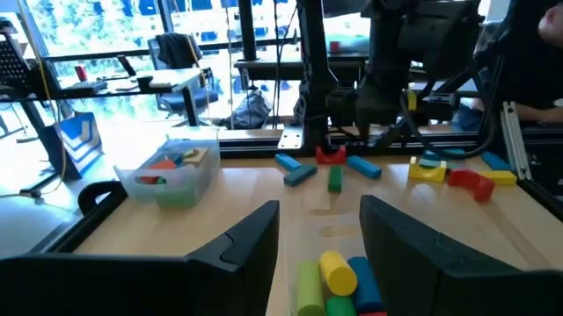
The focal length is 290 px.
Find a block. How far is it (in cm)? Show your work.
Position in the image: (339, 275)
Opposite edges: (324, 279), (349, 267)
Apparent size = √((349 − 324)² + (279 − 267)²) = 28 px
Physical size ≈ 2.8 cm
Depth = focal length × physical size ÷ apparent size = 290 × 2.8 ÷ 28 = 29.0 cm
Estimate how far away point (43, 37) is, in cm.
305.4
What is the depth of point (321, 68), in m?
0.56
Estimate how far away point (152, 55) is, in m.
2.98
